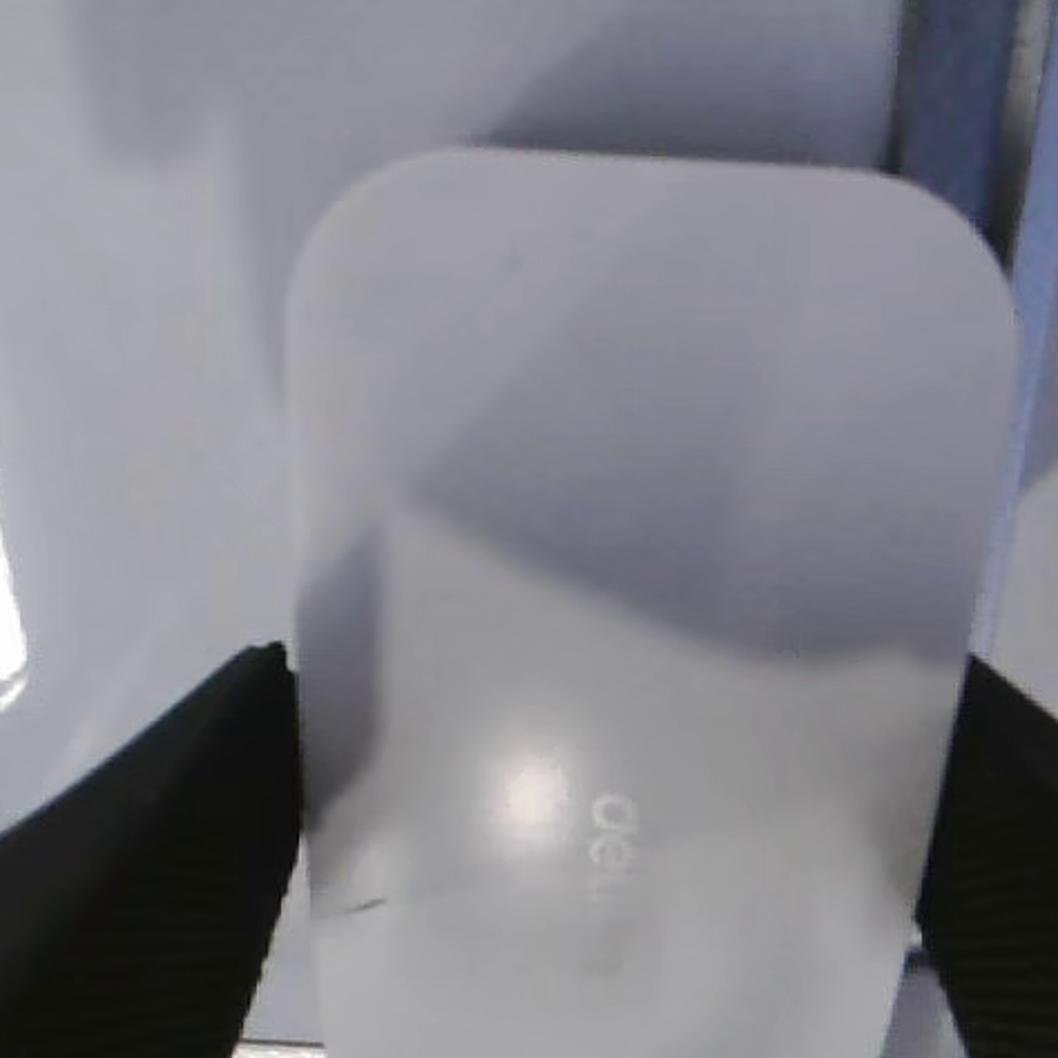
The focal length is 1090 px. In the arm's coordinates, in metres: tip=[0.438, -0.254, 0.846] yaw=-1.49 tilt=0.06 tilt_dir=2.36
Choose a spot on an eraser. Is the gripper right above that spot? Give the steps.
Eraser: pixel (643, 610)
Where the gripper would land: (590, 711)
Error right in the picture ≈ 0.005 m
Error up in the picture ≈ 0.023 m
Picture right, in the arm's axes = (cos(yaw), sin(yaw)) = (cos(-1.49), sin(-1.49)) = (0.081, -0.997)
Picture up, in the arm's axes = (-sin(yaw), cos(yaw)) = (0.997, 0.081)
Move = error right × picture right + error up × picture up = 0.005 × (0.081, -0.997) + 0.023 × (0.997, 0.081) = (0.023, -0.003) m
Goal = tip + move = (0.438, -0.254) + (0.023, -0.003) = (0.461, -0.257) m
Length of the move = √(0.023² + (-0.003)²) = 0.023 m
Lined up (within 0.02 m)? 0.023 ≥ 0.02, so no
